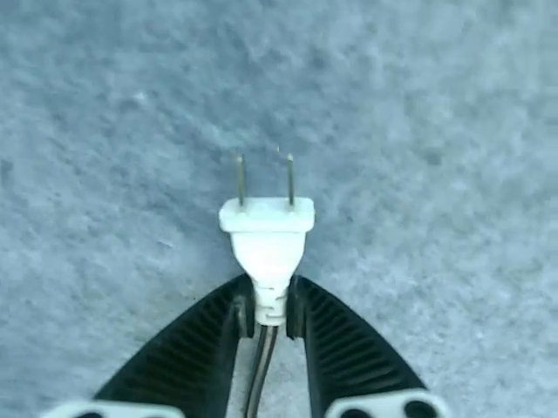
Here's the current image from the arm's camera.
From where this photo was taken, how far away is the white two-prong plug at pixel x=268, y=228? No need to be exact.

10cm

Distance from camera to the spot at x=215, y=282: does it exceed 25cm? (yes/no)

No

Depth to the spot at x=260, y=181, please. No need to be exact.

11cm

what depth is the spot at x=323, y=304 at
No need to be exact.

11cm

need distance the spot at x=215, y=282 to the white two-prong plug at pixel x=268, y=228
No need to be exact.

3cm

